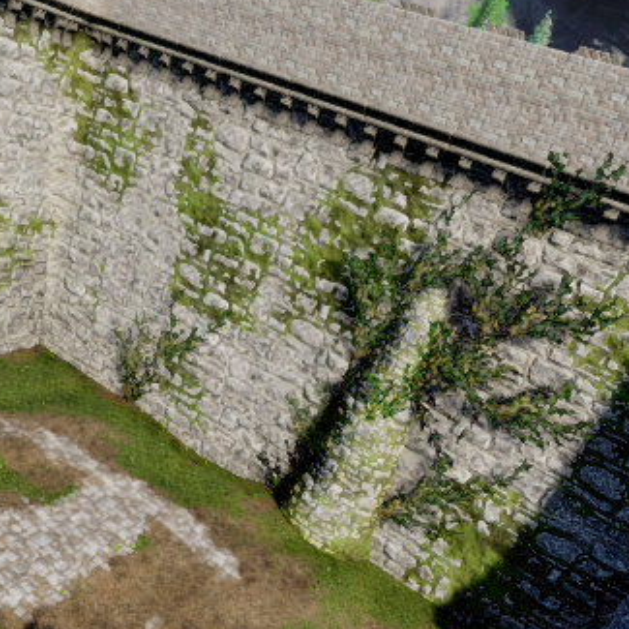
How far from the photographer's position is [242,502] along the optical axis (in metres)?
21.0

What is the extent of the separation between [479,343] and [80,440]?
13713mm

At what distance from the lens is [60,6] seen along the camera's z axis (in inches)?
857

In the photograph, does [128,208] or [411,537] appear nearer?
[411,537]

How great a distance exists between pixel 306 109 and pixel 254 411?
1039 centimetres

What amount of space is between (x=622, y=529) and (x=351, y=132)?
14127mm

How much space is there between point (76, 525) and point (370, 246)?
490 inches

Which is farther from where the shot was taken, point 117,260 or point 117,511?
point 117,260

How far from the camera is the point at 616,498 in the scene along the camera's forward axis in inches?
714

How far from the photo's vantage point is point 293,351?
21.7 metres

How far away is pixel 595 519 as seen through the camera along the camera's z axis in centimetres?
1840

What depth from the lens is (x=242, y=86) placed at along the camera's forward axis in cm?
2136

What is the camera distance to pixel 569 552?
18.8 m

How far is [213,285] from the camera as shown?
74.6 ft

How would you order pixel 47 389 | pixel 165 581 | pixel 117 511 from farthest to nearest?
pixel 47 389, pixel 117 511, pixel 165 581

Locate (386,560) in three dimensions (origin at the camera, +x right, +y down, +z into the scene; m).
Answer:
(2.44, 8.67, 21.17)

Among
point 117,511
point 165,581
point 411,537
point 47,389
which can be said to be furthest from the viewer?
point 47,389

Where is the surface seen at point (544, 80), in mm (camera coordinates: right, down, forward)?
(5730, -5815, 17429)

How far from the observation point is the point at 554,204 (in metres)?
17.7

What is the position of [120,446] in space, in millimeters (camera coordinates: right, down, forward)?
(-7094, 4833, 21506)

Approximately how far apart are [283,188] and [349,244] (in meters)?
2.97

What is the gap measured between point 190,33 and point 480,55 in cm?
945

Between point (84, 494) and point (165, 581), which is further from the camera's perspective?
point (84, 494)
